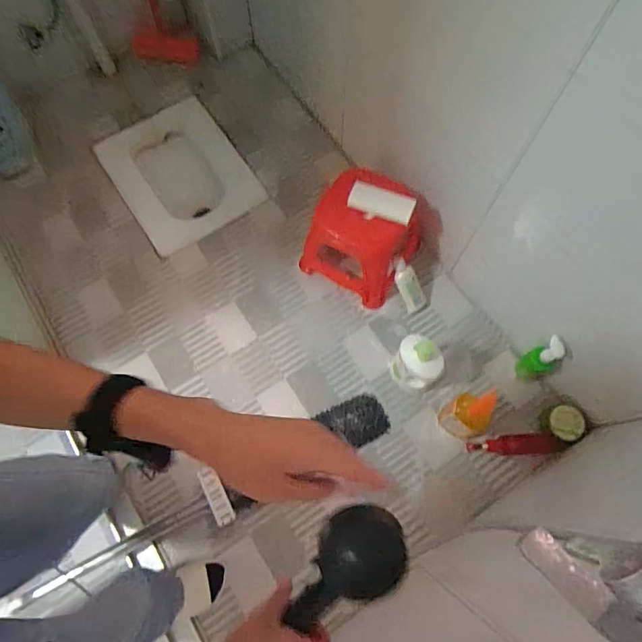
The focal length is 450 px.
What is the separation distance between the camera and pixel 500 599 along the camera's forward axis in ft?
2.173

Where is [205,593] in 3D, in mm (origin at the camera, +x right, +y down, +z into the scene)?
(-286, 675, 1117)

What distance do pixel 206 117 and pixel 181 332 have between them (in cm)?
85.2

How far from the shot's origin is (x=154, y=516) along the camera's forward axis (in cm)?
115.3

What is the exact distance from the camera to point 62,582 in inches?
41.72

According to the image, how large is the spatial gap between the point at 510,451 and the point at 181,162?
151.7 centimetres

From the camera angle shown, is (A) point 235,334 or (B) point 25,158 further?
(B) point 25,158

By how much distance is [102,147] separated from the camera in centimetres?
170.8

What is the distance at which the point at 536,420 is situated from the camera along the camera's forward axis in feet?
4.113

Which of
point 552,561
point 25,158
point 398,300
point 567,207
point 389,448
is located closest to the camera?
point 552,561

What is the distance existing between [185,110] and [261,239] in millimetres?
634

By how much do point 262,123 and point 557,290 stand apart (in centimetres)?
109.7

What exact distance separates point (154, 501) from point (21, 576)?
529mm

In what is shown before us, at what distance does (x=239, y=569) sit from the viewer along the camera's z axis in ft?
3.702

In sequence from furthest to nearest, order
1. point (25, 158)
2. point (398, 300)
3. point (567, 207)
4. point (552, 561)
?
point (25, 158), point (398, 300), point (567, 207), point (552, 561)

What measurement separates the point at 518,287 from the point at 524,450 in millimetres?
453

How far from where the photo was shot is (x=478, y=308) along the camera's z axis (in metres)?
1.366

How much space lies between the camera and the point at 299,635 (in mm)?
455

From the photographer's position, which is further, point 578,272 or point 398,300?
point 398,300

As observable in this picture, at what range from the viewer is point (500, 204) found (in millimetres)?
1188

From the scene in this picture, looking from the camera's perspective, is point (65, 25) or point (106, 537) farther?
point (65, 25)

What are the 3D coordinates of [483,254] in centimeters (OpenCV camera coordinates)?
(46.6, -19.1, 129.6)

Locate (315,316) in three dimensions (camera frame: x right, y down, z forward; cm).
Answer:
(-1.6, -1.4, 140.1)
